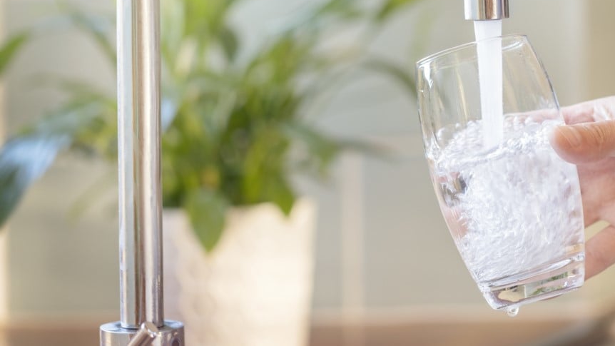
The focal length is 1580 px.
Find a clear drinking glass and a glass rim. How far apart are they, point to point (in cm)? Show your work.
Clear drinking glass: pixel (501, 171), depth: about 65.6 cm
Glass rim: pixel (466, 46), depth: about 66.6 cm
Difference in the image plane: about 5.4 cm
Depth difference = 66.6 - 65.6 = 1.0 cm
Straight-line distance = sqrt(difference in the image plane^2 + depth difference^2) = sqrt(5.4^2 + 1.0^2) = 5.5 cm
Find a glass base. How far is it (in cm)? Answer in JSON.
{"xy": [536, 283], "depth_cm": 68.0}
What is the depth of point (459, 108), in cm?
67.1
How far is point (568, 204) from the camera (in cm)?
68.1
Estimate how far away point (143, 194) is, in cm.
62.9
